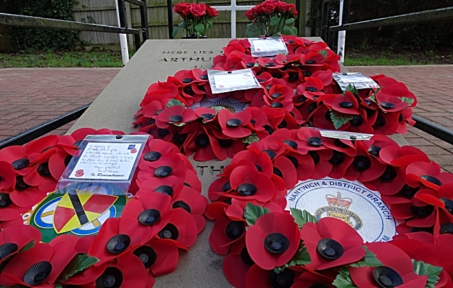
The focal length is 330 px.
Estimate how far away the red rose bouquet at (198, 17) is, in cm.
265.8
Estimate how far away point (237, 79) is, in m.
1.44
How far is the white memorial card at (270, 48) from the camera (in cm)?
180.9
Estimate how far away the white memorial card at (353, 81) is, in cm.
138.6
